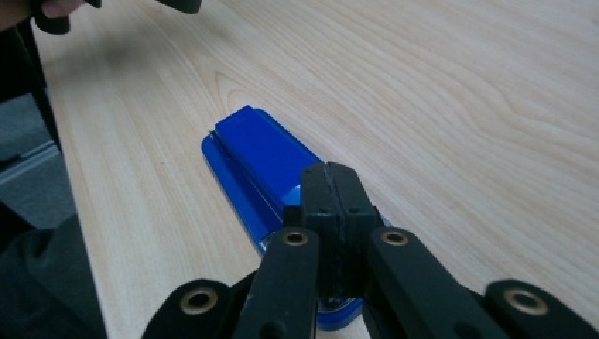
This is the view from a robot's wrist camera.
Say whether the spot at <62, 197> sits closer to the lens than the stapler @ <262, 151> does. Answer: Nope
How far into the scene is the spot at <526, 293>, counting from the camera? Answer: 5.6 cm
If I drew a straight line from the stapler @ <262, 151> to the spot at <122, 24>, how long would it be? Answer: 26.7 cm
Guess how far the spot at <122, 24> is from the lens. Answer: 32.0 cm
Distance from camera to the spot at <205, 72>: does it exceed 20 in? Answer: Nope
